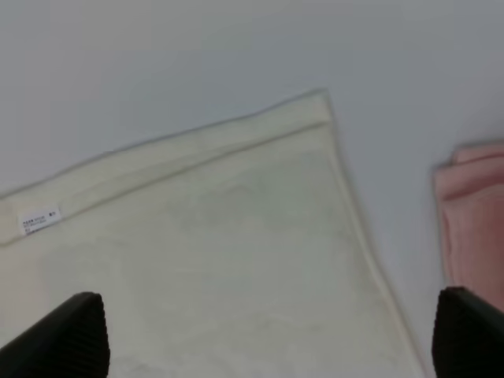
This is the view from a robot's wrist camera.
Query: From the gripper camera's point of view, where exactly is the white label? Please answer with x, y, z in cm using the axes x forward, y right, z up.
Result: (30.1, -13.9, -1.8)
